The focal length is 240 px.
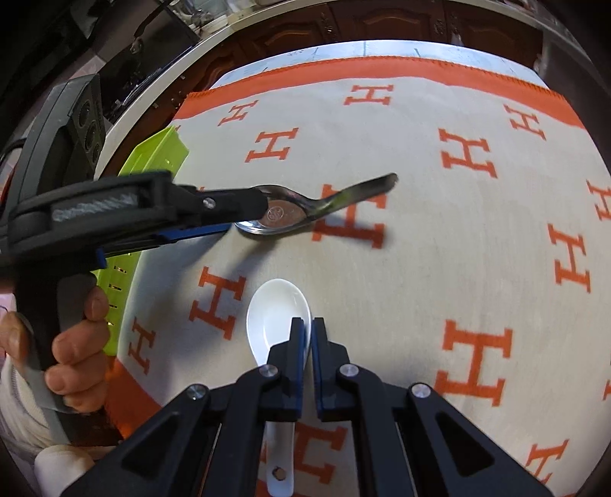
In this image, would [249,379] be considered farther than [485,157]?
No

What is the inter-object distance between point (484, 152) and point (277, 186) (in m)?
0.165

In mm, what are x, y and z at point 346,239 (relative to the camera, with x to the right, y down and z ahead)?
(25, -14, 142)

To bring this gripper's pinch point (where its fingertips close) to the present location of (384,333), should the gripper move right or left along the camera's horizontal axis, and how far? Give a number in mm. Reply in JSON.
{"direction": "right", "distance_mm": 41}

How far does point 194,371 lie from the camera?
0.476 ft

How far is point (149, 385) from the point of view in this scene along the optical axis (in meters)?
0.155

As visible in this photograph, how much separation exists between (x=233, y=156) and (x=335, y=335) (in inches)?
7.81

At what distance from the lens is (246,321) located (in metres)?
0.140

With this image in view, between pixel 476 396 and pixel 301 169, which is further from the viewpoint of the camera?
pixel 301 169

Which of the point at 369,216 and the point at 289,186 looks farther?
the point at 289,186

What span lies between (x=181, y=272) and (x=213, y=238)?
4.3 cm

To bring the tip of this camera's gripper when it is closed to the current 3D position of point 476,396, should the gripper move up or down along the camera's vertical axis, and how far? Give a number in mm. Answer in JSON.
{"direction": "down", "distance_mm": 35}

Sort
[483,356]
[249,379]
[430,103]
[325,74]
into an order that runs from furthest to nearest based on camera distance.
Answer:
[325,74] → [430,103] → [483,356] → [249,379]

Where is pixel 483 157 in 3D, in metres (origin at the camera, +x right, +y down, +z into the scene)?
(0.136, -0.081, 0.128)

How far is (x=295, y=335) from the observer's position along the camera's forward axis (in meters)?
0.103

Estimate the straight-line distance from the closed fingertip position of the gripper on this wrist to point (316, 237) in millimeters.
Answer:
57

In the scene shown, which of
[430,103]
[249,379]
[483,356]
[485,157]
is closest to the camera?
[249,379]

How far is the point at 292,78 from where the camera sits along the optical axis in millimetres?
251

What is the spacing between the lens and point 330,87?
21.3 centimetres

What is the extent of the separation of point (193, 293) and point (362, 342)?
5.18 inches

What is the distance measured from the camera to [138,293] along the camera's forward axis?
19.9cm

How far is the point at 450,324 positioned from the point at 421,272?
0.034 meters

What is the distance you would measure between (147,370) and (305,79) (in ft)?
1.234

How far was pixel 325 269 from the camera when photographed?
5.52 inches

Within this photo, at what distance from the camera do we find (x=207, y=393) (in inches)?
2.47

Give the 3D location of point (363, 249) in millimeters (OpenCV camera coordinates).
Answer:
(34, -8, 136)

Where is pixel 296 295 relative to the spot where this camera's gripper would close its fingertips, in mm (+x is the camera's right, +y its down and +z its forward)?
(-7, -17, 6)
